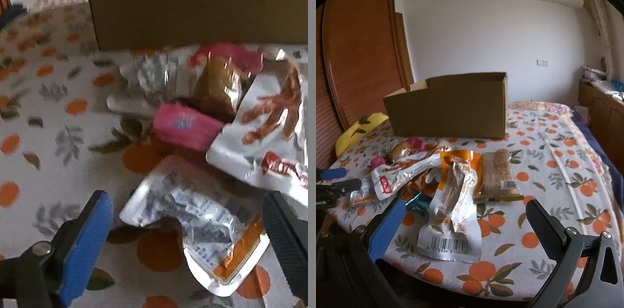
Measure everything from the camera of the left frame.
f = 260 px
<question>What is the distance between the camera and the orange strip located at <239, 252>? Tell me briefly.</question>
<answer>12.9 centimeters or so.</answer>
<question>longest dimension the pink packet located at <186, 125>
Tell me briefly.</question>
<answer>About 4.1 centimeters, I think.</answer>
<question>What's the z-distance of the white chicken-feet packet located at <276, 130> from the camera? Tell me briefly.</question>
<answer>About 17.1 centimeters from the camera.</answer>
